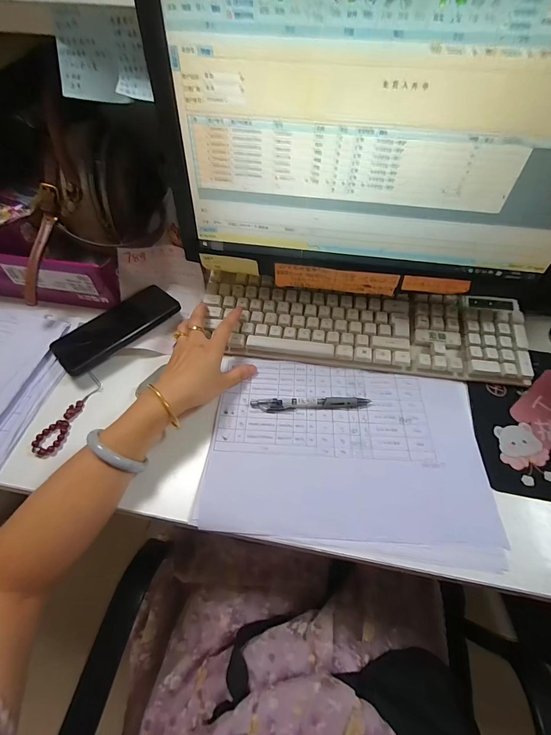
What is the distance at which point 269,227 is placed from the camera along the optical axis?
388 mm

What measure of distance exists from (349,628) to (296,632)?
0.234 feet

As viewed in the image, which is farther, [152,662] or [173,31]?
[152,662]

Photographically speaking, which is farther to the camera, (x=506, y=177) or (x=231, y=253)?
(x=231, y=253)

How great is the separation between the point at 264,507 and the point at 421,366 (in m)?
0.256

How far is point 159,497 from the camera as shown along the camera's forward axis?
1.117 feet

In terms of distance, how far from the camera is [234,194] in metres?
0.362

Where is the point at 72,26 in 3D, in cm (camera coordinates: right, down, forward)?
(-20.6, -34.5, 33.5)

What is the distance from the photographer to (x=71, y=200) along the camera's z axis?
1.451 ft

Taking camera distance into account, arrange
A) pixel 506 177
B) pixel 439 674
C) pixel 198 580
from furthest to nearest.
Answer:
pixel 198 580
pixel 439 674
pixel 506 177

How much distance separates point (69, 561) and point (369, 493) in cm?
28.5

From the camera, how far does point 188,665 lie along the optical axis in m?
0.383

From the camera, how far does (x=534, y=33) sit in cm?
24.3

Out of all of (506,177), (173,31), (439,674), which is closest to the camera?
(173,31)

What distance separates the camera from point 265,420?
391 millimetres

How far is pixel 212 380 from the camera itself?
371 millimetres

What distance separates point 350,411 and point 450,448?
0.115m

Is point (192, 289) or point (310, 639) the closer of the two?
point (310, 639)

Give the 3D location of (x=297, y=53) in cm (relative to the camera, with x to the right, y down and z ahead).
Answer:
(1.8, -25.7, 27.1)

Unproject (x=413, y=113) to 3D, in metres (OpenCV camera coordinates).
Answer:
(0.120, -0.221, 0.289)

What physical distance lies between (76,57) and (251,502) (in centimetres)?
49.9

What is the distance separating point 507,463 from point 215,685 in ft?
1.265

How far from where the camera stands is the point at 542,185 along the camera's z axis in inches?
12.33
